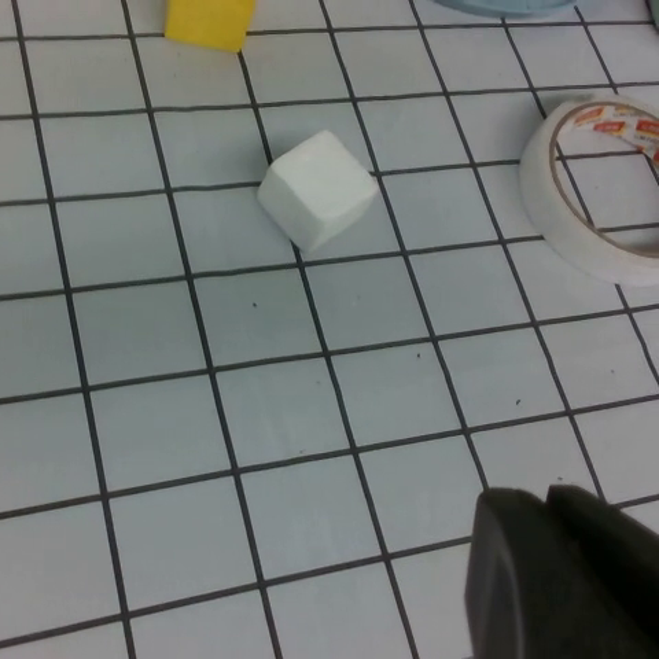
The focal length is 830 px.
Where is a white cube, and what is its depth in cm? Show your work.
Location: (319, 190)
Edge pixels: (277, 223), (353, 158)
Span in pixels = sqrt((353 - 277)^2 + (223 - 158)^2) = 100 px
True span ≈ 4.3 cm
Depth = focal length * true span / span in pixels = 830 * 4.3 / 100 = 35.7 cm
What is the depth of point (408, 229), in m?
0.396
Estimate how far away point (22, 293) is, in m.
0.340
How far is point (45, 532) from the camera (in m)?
0.304
